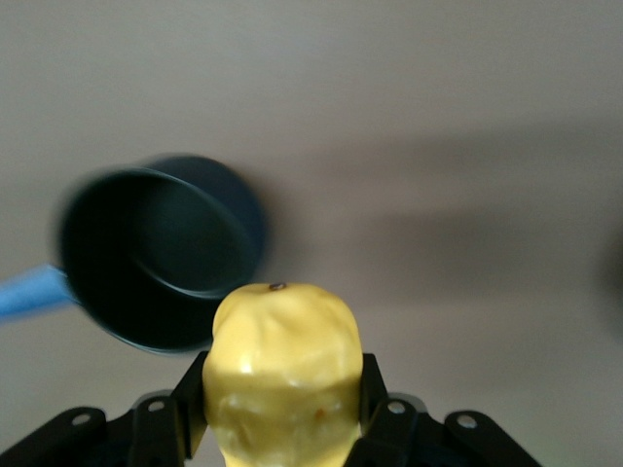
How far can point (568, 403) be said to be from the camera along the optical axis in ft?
1.317

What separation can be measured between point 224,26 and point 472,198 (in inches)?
10.12

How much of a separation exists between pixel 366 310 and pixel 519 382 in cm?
18.4

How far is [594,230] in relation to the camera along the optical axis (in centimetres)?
33.1

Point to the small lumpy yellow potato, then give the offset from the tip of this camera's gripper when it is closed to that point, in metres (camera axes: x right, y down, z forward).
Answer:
(282,376), offset (0.001, -0.015, -0.044)

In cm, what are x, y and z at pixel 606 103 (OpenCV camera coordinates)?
(23.1, -10.4, 29.4)

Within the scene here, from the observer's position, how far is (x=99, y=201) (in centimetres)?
31.7

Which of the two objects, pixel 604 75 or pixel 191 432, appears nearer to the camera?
pixel 191 432

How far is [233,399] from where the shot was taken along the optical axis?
0.122 metres

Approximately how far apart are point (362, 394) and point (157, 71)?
319 millimetres

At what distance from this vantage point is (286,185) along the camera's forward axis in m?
0.350

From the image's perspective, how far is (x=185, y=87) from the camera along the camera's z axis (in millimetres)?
329

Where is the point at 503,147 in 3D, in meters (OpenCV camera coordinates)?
(0.160, -0.074, 0.315)

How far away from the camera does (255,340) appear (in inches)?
4.85

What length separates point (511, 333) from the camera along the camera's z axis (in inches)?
14.90

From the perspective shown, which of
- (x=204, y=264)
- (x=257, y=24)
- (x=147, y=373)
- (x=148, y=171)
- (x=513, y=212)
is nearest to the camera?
(x=148, y=171)

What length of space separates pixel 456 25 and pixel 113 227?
33.8 cm

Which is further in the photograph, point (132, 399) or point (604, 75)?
point (132, 399)
